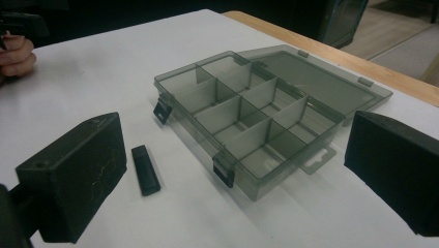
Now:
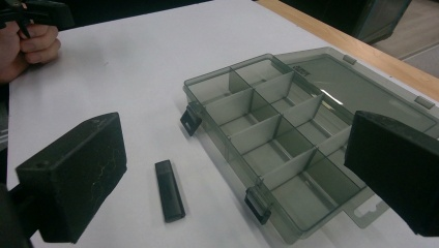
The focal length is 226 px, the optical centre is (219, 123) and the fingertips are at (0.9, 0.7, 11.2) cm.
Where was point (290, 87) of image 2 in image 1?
[251, 78]
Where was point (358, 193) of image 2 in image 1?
[306, 149]
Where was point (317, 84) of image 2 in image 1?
[274, 72]
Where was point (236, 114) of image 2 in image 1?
[204, 103]
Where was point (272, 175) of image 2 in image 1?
[234, 141]
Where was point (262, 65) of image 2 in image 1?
[225, 62]
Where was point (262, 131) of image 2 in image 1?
[226, 113]
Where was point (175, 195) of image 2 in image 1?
[150, 173]
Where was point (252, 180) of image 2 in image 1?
[217, 149]
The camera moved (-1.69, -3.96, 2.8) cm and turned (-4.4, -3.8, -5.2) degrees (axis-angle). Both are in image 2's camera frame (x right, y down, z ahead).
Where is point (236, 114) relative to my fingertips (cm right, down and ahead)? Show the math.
Same point in image 1: (204, 103)
Lens distortion: small
Without the rotation = (204, 103) rotated by (4.4, 3.8, 5.2) degrees = (222, 85)
Parallax in y = 85 - 114 = -29 px
Pixels from centre = 85 - 123 = -38 px
Depth = (focal length * move down - pixels from centre * move ahead) / parallax = (226 * (-3.96) - (-38) * 2.8) / (-29) = (-894.96 - (-106.4)) / (-29) = -788.56 / (-29) = 27.2 cm
Right of the camera = (x - centre x) * depth / focal length = (236 - 219) * 27.2 / 226 = 2.0 cm
Down from the camera = (y - centre y) * depth / focal length = (114 - 123) * 27.2 / 226 = -1.1 cm
Offset = (right, down, depth) - fingertips = (2.0, -1.1, 27.2) - (0.9, 0.7, 11.2) = (1.1, -1.8, 16.0) cm
Between the fingers? no
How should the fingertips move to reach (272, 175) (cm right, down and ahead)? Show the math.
Same point in image 1: (234, 141)
Lens distortion: small
Without the rotation = (234, 141) rotated by (4.4, 3.8, 5.2) degrees = (248, 126)
Parallax in y = 126 - 175 = -49 px
Pixels from centre = 126 - 123 = 3 px
Depth = (focal length * move down - pixels from centre * move ahead) / parallax = (226 * (-3.96) - 3 * 2.8) / (-49) = (-894.96 - 8.4) / (-49) = -903.36 / (-49) = 18.4 cm
Right of the camera = (x - centre x) * depth / focal length = (272 - 219) * 18.4 / 226 = 4.3 cm
Down from the camera = (y - centre y) * depth / focal length = (175 - 123) * 18.4 / 226 = 4.2 cm
Offset = (right, down, depth) - fingertips = (4.3, 4.2, 18.4) - (0.9, 0.7, 11.2) = (3.4, 3.5, 7.2) cm
Between the fingers? no
